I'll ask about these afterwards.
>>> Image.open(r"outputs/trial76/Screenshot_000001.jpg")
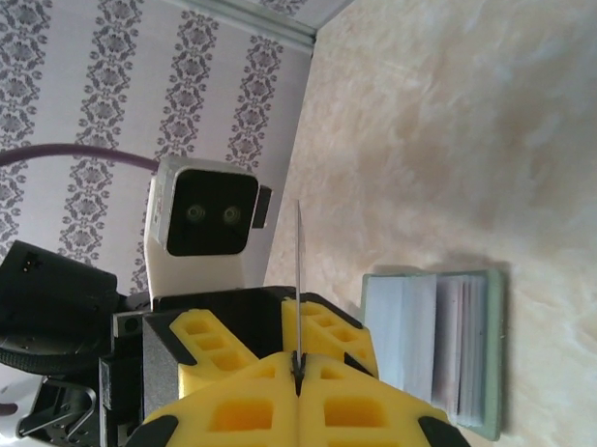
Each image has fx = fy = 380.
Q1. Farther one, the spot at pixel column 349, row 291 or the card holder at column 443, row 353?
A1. the spot at pixel column 349, row 291

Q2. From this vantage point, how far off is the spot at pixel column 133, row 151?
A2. approx. 71 cm

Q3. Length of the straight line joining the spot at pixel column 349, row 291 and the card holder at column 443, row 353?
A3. approx. 17 cm

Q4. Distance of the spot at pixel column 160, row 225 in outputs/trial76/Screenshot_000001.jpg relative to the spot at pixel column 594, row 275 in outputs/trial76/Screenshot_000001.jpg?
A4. approx. 22 cm

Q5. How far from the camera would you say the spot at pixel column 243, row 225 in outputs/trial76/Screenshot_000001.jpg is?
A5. approx. 19 cm

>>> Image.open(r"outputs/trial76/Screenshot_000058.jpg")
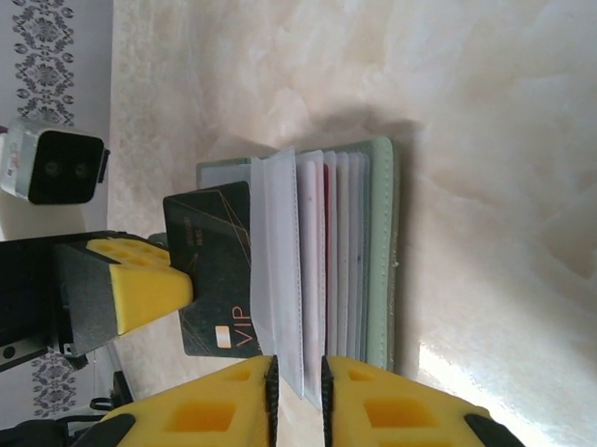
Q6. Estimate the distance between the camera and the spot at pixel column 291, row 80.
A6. approx. 18 cm

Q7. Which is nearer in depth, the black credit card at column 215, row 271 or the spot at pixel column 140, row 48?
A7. the black credit card at column 215, row 271

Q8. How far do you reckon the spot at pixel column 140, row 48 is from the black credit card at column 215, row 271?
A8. approx. 31 cm

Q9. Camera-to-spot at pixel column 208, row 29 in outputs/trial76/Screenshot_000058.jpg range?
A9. approx. 26 cm

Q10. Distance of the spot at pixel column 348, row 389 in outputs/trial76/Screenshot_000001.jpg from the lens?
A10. approx. 7 cm

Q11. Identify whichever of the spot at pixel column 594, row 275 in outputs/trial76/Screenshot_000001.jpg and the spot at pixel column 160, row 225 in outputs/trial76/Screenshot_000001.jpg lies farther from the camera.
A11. the spot at pixel column 594, row 275 in outputs/trial76/Screenshot_000001.jpg

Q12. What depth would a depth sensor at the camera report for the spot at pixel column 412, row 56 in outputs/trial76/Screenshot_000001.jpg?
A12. approx. 39 cm

